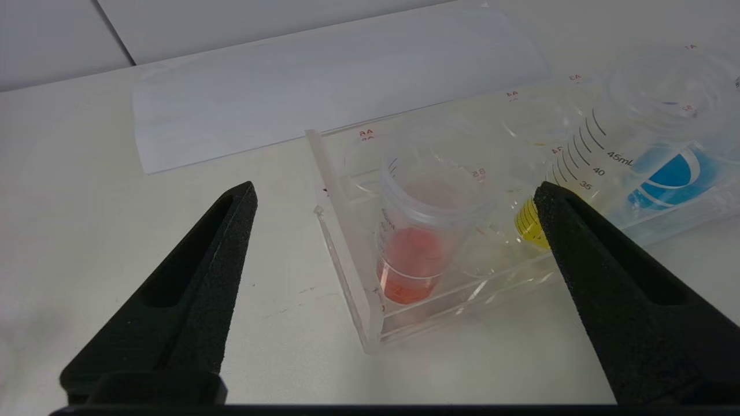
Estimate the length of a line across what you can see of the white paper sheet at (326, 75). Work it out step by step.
Actual span ≈ 30.4 cm
Endpoints: (135, 122), (518, 30)
Span in the image = √((518 - 135)² + (122 - 30)²) = 394 px
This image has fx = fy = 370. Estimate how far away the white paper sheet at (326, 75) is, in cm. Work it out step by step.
Depth = focal length × actual span / span in the image = 370 × 30.4 / 394 = 28.5 cm
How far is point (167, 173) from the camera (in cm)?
23.6
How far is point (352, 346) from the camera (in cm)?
18.5
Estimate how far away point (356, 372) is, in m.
0.179
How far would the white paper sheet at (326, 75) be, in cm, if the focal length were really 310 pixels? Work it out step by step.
Depth = focal length × actual span / span in the image = 310 × 30.4 / 394 = 23.9 cm
